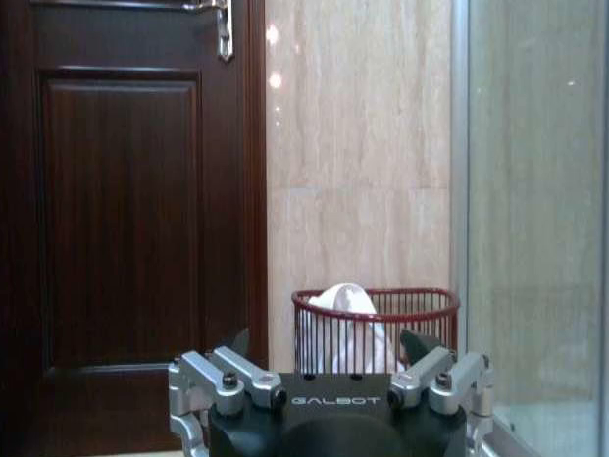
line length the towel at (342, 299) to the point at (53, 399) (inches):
33.6
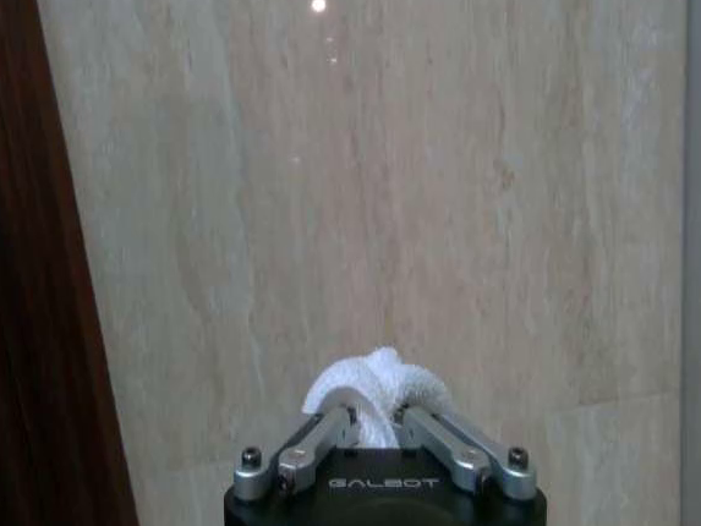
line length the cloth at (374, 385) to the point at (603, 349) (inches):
10.3
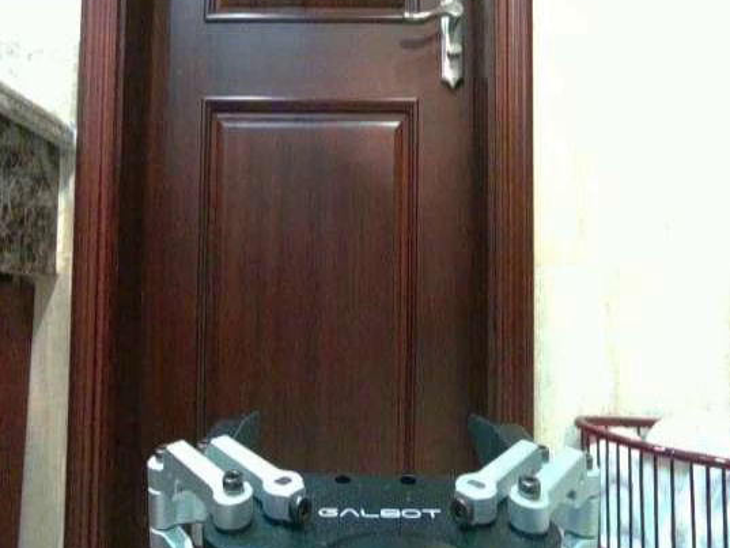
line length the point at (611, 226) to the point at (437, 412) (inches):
16.0
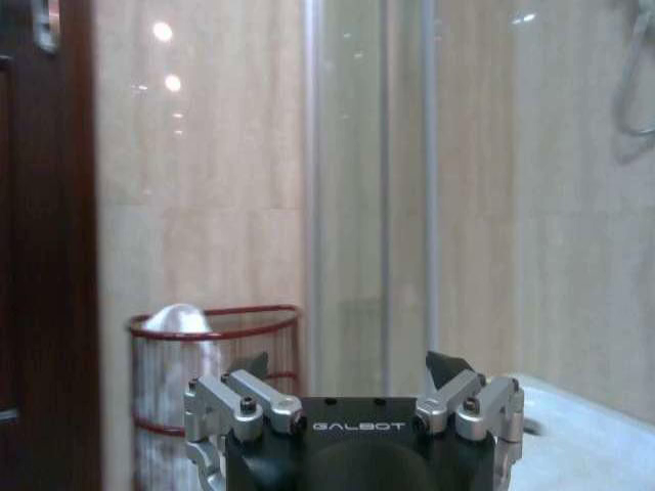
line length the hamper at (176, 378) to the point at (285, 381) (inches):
12.4
